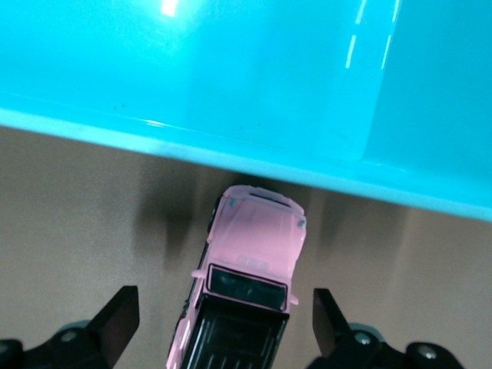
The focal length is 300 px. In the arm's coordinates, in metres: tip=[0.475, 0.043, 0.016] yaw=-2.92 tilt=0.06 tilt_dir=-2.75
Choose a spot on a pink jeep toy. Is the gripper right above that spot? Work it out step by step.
Pink jeep toy: at (234, 317)
Spot straight below the gripper: (228, 293)
Gap right in the image ≈ 0.003 m
Gap up in the image ≈ 0.000 m
Image right, in the arm's axes = (cos(yaw), sin(yaw)) = (cos(-2.92), sin(-2.92)) = (-0.976, -0.220)
Image up, in the arm's axes = (-sin(yaw), cos(yaw)) = (0.220, -0.976)
Move = gap right * image right + gap up * image up = 0.003 * (-0.976, -0.220) + 0.000 * (0.220, -0.976) = (-0.003, -0.001) m
Goal = tip + move = (0.475, 0.043) + (-0.003, -0.001) = (0.472, 0.042) m
Distance to move = sqrt((-0.003)^2 + (-0.001)^2) = 0.003 m
Lined up (within 0.02 m)? 0.003 < 0.02, so yes
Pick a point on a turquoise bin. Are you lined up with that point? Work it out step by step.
Turquoise bin: at (361, 98)
Spot straight below the gripper: (228, 293)
Gap right in the image ≈ 0.083 m
Gap up in the image ≈ 0.110 m
Image right, in the arm's axes = (cos(yaw), sin(yaw)) = (cos(-2.92), sin(-2.92)) = (-0.976, -0.220)
Image up, in the arm's axes = (-sin(yaw), cos(yaw)) = (0.220, -0.976)
Move = gap right * image right + gap up * image up = 0.083 * (-0.976, -0.220) + 0.110 * (0.220, -0.976) = (-0.057, -0.126) m
Goal = tip + move = (0.475, 0.043) + (-0.057, -0.126) = (0.418, -0.083) m
Distance to move = sqrt((-0.057)^2 + (-0.126)^2) = 0.138 m
Lined up (within 0.02 m)? 0.138 >= 0.02, so no
